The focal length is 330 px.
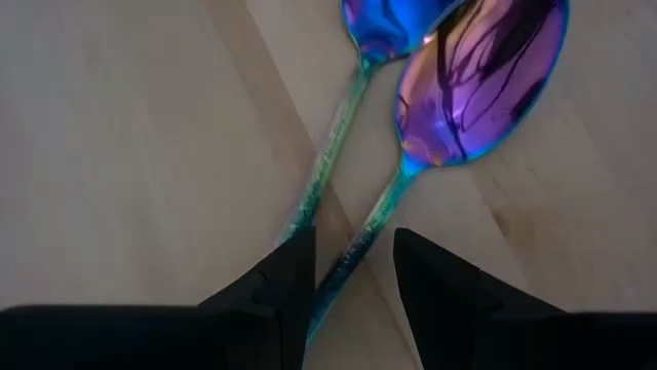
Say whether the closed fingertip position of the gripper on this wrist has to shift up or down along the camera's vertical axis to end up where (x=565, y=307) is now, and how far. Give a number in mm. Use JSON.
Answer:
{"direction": "down", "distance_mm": 22}

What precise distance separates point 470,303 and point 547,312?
12 millimetres

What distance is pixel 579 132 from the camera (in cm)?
12.2

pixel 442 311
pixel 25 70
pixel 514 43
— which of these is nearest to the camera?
pixel 442 311

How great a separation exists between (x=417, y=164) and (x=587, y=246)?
67 millimetres

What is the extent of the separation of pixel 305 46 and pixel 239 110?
35mm

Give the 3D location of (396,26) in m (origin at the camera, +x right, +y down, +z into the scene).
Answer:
(0.023, -0.056, 0.115)

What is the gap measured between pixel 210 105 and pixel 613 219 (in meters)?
0.151

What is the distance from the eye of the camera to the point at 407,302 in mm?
93

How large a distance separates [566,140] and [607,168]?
1.7 cm

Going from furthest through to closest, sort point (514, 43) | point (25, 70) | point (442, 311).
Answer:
point (25, 70)
point (514, 43)
point (442, 311)

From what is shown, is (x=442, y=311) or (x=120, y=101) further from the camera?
(x=120, y=101)

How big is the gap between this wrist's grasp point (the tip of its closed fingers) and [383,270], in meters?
0.013

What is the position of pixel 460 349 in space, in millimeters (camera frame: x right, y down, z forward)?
(26, 32, 65)

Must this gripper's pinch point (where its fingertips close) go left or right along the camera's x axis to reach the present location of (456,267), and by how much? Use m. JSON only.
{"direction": "right", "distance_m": 0.019}

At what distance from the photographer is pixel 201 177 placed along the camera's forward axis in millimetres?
120

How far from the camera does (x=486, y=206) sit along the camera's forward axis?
0.386 ft

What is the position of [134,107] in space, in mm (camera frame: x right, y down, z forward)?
(-73, -30, 124)

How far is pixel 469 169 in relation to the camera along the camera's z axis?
0.393 ft

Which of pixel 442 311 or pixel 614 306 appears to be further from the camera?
pixel 614 306

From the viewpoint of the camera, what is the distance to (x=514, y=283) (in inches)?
4.48

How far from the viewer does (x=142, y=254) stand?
0.380 ft

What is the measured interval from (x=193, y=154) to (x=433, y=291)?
9.4cm

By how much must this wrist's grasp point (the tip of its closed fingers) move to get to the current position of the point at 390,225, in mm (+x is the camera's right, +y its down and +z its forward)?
(11, -6, 7)

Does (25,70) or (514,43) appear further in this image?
(25,70)

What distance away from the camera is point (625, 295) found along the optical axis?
113mm

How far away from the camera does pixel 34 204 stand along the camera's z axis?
118mm
